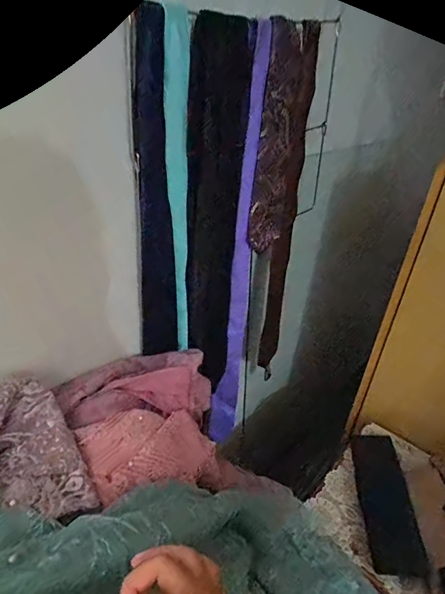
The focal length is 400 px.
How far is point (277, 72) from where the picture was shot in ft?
1.967

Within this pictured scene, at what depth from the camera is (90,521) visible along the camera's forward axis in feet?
1.144

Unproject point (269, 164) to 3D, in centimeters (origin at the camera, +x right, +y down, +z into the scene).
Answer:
(7.7, -21.6, 65.7)

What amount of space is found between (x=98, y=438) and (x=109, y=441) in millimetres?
13

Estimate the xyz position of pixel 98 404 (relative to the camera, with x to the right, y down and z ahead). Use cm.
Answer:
(-16.1, 13.9, 52.3)

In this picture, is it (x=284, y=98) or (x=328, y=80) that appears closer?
(x=284, y=98)

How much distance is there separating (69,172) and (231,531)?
0.491 m

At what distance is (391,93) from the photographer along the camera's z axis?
2.473ft

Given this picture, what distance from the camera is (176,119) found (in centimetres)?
50.6

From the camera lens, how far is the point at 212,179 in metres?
0.634

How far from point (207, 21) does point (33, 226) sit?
0.338 meters

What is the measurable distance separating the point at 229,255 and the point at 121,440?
0.361 meters

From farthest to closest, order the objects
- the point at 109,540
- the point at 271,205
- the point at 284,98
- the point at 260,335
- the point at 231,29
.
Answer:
the point at 260,335 > the point at 271,205 > the point at 284,98 > the point at 231,29 > the point at 109,540

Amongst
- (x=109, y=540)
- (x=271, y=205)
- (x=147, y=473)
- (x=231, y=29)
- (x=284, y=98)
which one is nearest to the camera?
(x=109, y=540)

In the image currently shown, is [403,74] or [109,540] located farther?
[403,74]

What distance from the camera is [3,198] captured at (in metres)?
0.509

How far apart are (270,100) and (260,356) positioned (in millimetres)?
529

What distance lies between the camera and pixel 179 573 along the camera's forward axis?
0.904 feet

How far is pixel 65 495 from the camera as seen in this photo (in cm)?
43.7

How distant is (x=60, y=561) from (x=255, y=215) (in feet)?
1.775

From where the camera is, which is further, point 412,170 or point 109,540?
point 412,170

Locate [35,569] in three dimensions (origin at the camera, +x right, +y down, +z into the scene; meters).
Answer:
(-0.143, 0.208, 0.308)

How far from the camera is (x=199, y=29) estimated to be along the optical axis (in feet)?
1.668
